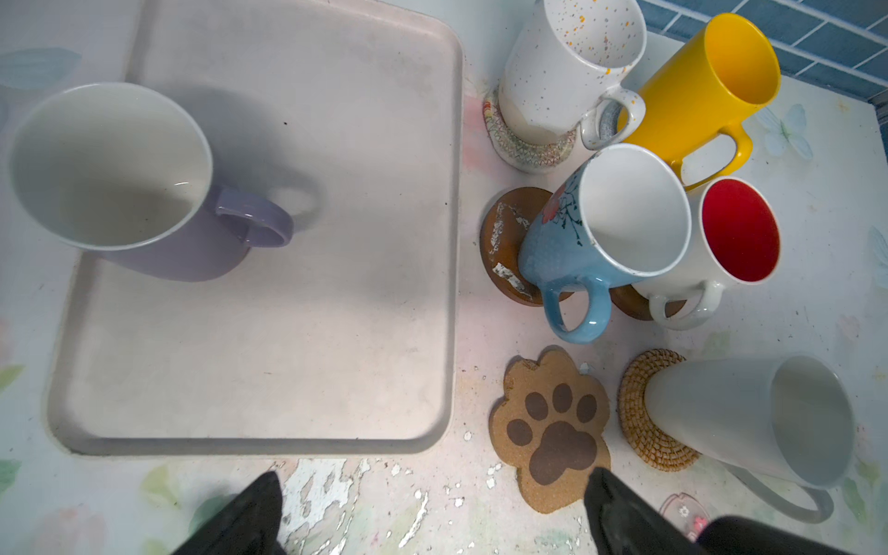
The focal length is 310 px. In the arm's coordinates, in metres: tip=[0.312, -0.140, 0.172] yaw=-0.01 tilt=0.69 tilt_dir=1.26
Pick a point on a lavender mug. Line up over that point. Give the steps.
Lavender mug: at (109, 155)
Going straight down, the gripper lands at: (380, 411)
Gap right in the image ≈ -0.164 m
Gap up in the image ≈ 0.147 m
Image right, in the arm's axes = (cos(yaw), sin(yaw)) = (cos(-0.01), sin(-0.01)) = (1.000, -0.010)
Image up, in the arm's axes = (-sin(yaw), cos(yaw)) = (0.010, 1.000)
Move = gap right × image right + gap up × image up = -0.164 × (1.000, -0.010) + 0.147 × (0.010, 1.000) = (-0.163, 0.149) m
Target = tip + move = (0.312, -0.140) + (-0.163, 0.149) = (0.149, 0.009) m
Distance to move = √((-0.163)² + 0.149²) = 0.221 m
Lined up before the move (within 0.02 m)? 0.221 ≥ 0.02, so no
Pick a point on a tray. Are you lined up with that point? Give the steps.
Tray: at (297, 355)
Going straight down, the gripper lands at: (380, 411)
Gap right in the image ≈ -0.064 m
Gap up in the image ≈ 0.041 m
Image right, in the arm's axes = (cos(yaw), sin(yaw)) = (cos(-0.01), sin(-0.01)) = (1.000, -0.010)
Image up, in the arm's axes = (-sin(yaw), cos(yaw)) = (0.010, 1.000)
Move = gap right × image right + gap up × image up = -0.064 × (1.000, -0.010) + 0.041 × (0.010, 1.000) = (-0.064, 0.042) m
Target = tip + move = (0.312, -0.140) + (-0.064, 0.042) = (0.248, -0.098) m
Distance to move = √((-0.064)² + 0.042²) = 0.077 m
Lined up (within 0.02 m)? 0.077 ≥ 0.02, so no
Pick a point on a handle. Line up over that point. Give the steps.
Handle: at (269, 222)
Going straight down, the gripper lands at: (380, 411)
Gap right in the image ≈ -0.076 m
Gap up in the image ≈ 0.113 m
Image right, in the arm's axes = (cos(yaw), sin(yaw)) = (cos(-0.01), sin(-0.01)) = (1.000, -0.010)
Image up, in the arm's axes = (-sin(yaw), cos(yaw)) = (0.010, 1.000)
Move = gap right × image right + gap up × image up = -0.076 × (1.000, -0.010) + 0.113 × (0.010, 1.000) = (-0.075, 0.114) m
Target = tip + move = (0.312, -0.140) + (-0.075, 0.114) = (0.237, -0.026) m
Distance to move = √((-0.075)² + 0.114²) = 0.136 m
Lined up before the move (within 0.02 m)? 0.136 ≥ 0.02, so no
